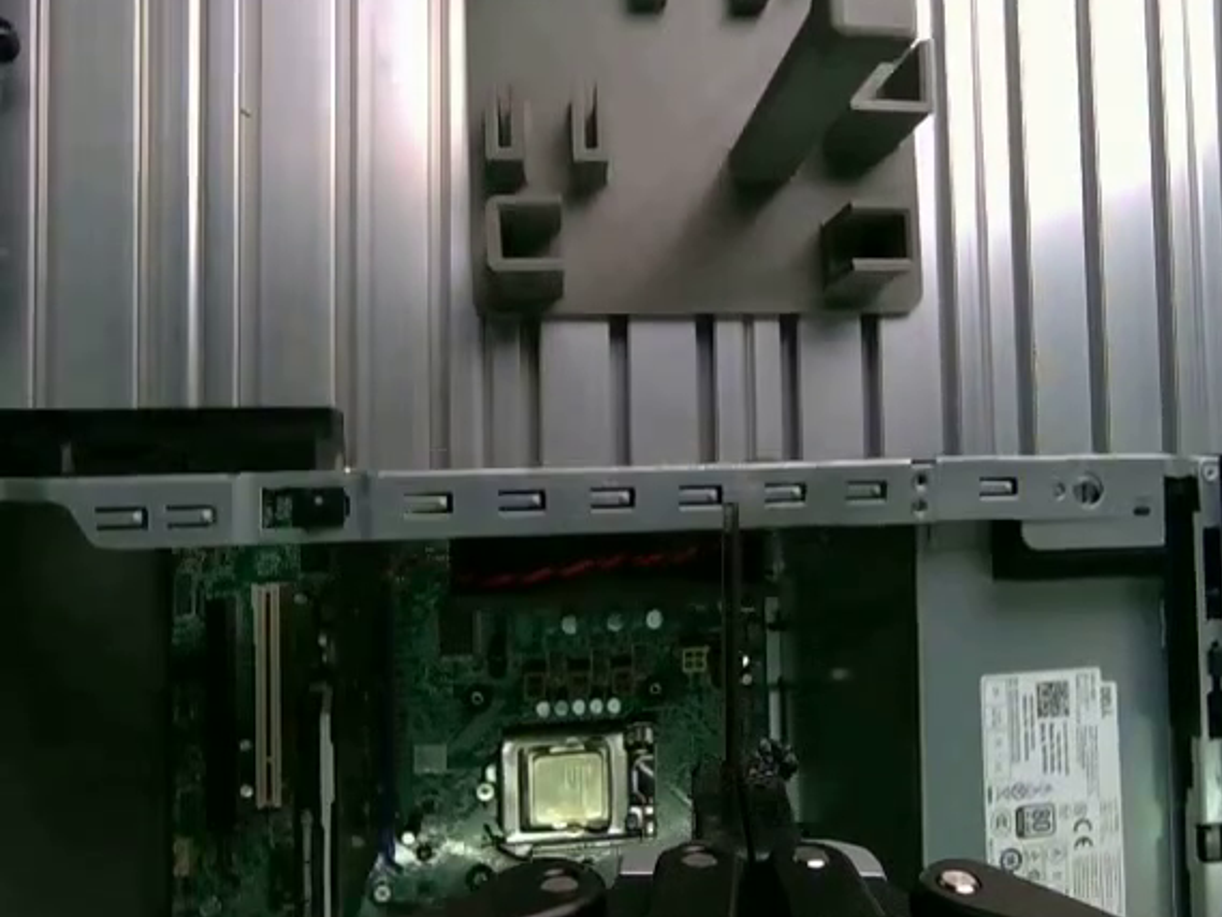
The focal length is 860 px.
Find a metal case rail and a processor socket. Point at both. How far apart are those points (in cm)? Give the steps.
Metal case rail: at (647, 499), depth ≈ 21.2 cm
Processor socket: at (570, 784), depth ≈ 35.5 cm
Difference across the image ≈ 13.2 cm
Depth difference = 35.5 - 21.2 = 14.3 cm
Total distance = √(difference across the image² + depth difference²) = √(13.2² + 14.3²) = 19.5 cm
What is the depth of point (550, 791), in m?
0.354
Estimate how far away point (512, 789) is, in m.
0.351
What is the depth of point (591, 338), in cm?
38.3
